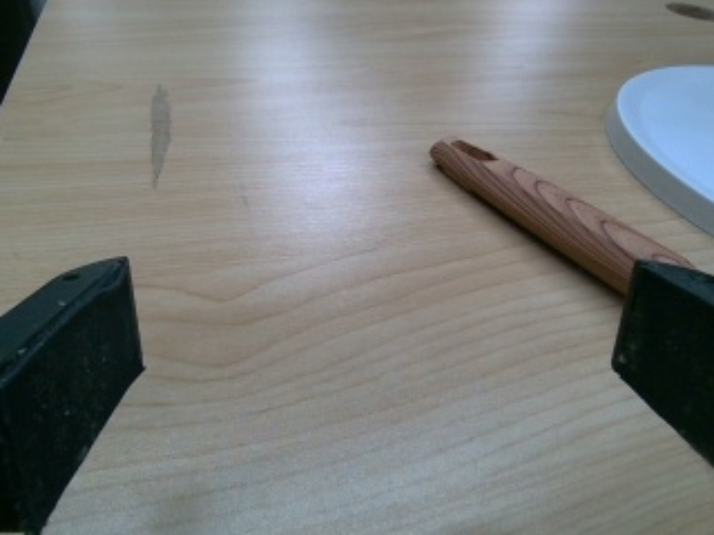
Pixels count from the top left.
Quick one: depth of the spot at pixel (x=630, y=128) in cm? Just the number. 25.0
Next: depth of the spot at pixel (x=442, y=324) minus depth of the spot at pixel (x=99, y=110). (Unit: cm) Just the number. -7.1
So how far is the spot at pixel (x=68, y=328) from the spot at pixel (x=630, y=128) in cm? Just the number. 26.8
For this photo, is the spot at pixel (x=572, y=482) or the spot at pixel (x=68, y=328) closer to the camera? spot at pixel (x=68, y=328)
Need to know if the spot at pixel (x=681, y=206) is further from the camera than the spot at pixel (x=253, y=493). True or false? true
